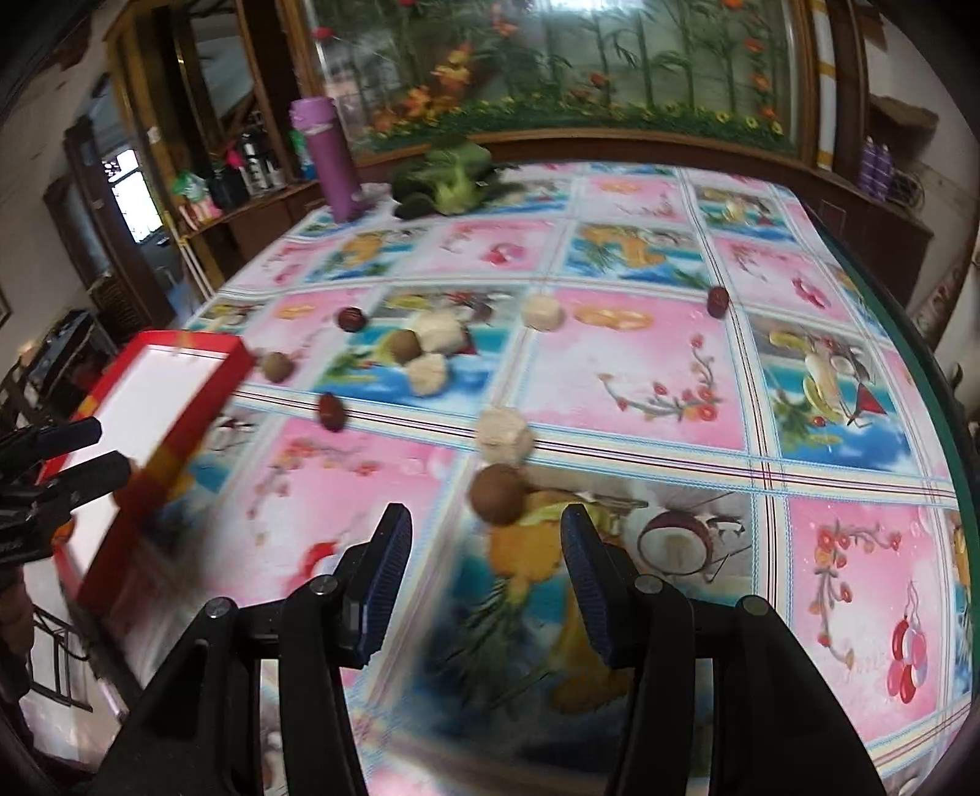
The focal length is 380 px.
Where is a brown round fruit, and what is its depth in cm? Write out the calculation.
Position in the image: (498, 493)
Opposite edges: (472, 508), (523, 483)
Size in pixels = sqrt((523 - 472)^2 + (508 - 483)^2) = 57 px
Real size: about 2.3 cm
Distance from the camera = focal length * real size / size in pixels = 380 * 2.3 / 57 = 15.3 cm
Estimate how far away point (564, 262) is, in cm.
29.5
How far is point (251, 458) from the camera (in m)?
0.207
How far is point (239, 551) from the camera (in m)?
0.163
